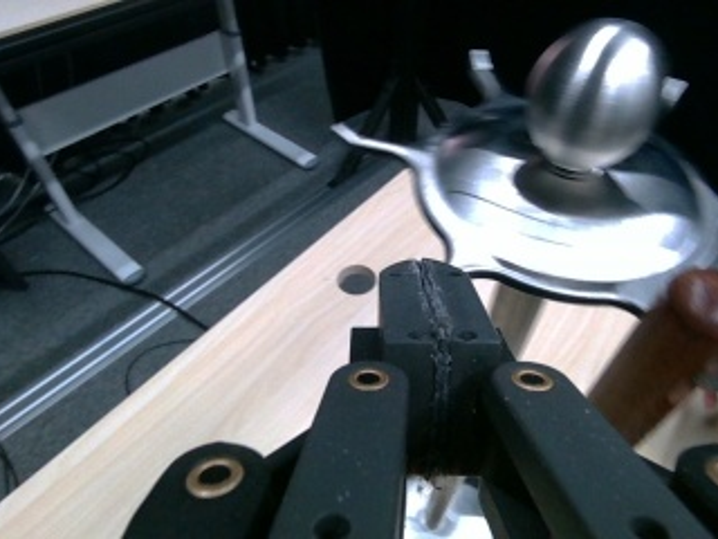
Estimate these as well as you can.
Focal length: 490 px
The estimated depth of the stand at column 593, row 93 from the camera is eleven centimetres.
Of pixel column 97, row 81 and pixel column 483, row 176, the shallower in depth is pixel column 483, row 176.
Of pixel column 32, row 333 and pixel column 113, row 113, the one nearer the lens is pixel column 32, row 333.
